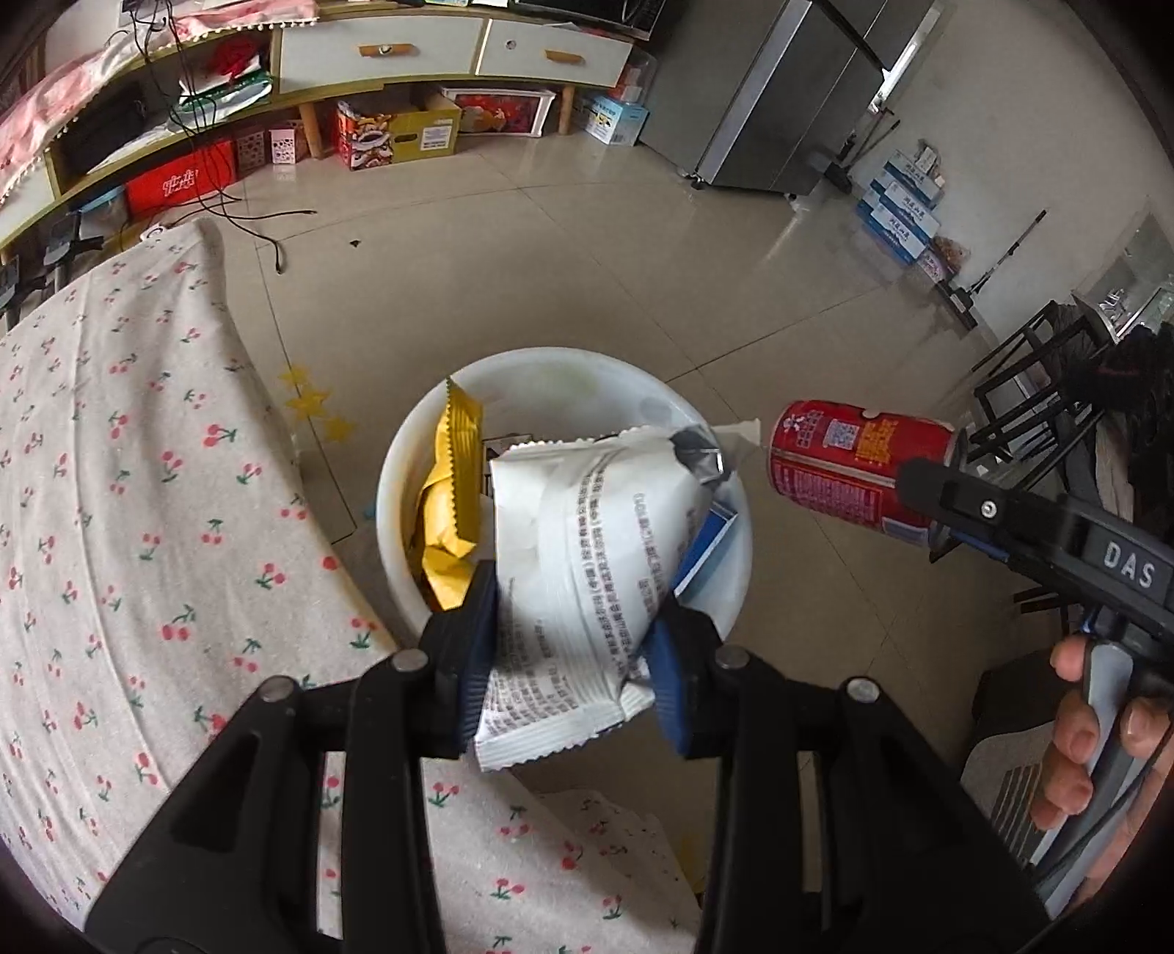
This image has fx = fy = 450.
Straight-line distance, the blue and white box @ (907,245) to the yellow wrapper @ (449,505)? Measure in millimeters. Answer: About 2943 millimeters apart.
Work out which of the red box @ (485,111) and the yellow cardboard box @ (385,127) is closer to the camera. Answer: The yellow cardboard box, it seems.
